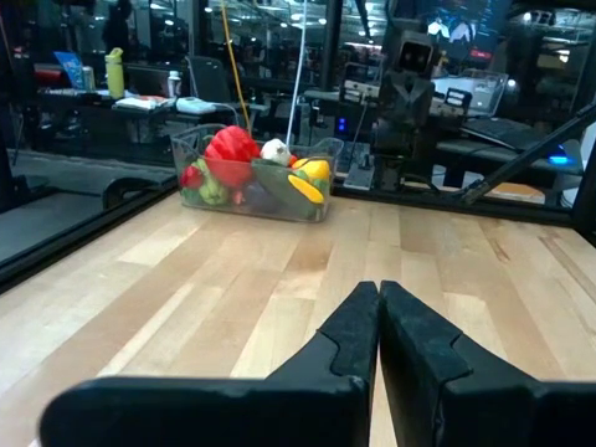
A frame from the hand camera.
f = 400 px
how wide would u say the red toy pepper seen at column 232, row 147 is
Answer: Approximately 8 cm.
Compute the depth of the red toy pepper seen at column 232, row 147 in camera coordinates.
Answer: Approximately 61 cm.
